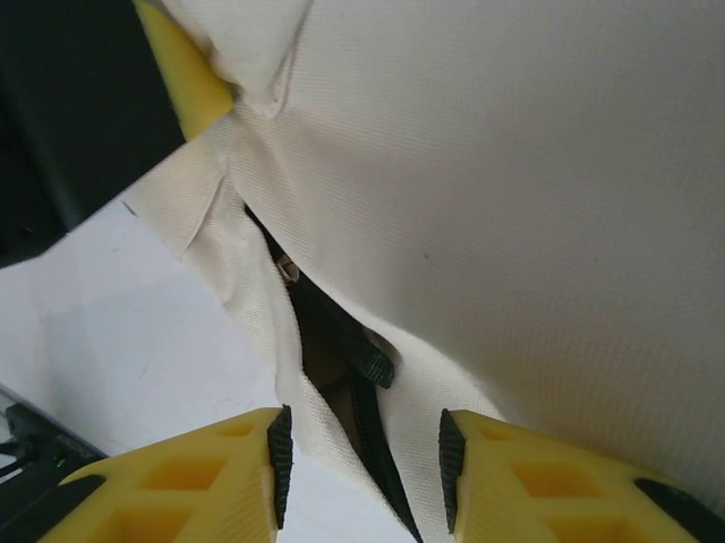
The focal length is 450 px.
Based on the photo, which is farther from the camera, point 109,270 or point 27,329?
point 27,329

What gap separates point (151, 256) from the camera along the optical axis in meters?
0.24

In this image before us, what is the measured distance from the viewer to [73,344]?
12.19 inches

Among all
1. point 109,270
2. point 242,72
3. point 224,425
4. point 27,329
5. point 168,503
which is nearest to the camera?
point 168,503

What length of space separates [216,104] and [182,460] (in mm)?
103

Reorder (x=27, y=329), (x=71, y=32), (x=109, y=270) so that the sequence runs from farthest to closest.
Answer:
(x=27, y=329) → (x=109, y=270) → (x=71, y=32)

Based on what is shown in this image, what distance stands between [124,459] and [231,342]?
0.16 metres

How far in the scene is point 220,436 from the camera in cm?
7.6

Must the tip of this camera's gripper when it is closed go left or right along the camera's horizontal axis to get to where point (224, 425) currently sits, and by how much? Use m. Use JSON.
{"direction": "left", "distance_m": 0.026}

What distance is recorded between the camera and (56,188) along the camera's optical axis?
10.2 centimetres

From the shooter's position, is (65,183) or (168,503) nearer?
(168,503)

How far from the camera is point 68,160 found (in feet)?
0.33

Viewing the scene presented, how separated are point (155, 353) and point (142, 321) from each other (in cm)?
2.0

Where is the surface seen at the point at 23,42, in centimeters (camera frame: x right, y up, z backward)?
(-7.3, 4.9, -9.5)

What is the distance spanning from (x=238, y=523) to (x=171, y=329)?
0.20m

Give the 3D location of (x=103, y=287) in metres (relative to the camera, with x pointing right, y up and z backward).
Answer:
(-0.156, -0.011, -0.269)

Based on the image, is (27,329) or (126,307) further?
(27,329)

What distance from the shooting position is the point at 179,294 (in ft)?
0.77

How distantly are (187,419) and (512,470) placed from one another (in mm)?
238

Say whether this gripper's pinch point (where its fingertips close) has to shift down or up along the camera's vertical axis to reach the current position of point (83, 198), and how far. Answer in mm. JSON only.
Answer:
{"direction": "up", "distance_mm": 51}

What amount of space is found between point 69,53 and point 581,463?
0.13 metres

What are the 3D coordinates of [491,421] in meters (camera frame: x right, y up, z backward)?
(0.025, -0.028, -0.082)

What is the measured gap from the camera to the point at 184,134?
118mm

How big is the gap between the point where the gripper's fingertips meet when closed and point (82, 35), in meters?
0.11

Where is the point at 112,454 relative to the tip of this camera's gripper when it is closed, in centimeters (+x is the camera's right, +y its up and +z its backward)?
(-18.4, -10.3, -23.1)

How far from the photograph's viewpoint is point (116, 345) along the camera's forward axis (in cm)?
28.1

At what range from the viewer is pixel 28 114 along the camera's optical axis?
9.6cm
